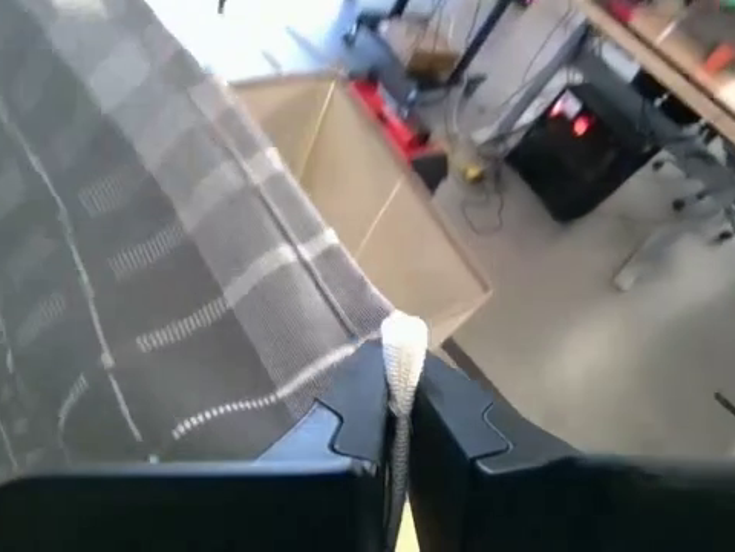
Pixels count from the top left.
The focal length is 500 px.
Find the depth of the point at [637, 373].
213.0 cm.

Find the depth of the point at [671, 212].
312.6 cm.

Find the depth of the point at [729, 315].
271.1 cm.

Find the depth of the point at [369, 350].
9.6 cm.

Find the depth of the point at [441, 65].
243.9 cm.

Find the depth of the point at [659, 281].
261.9 cm.

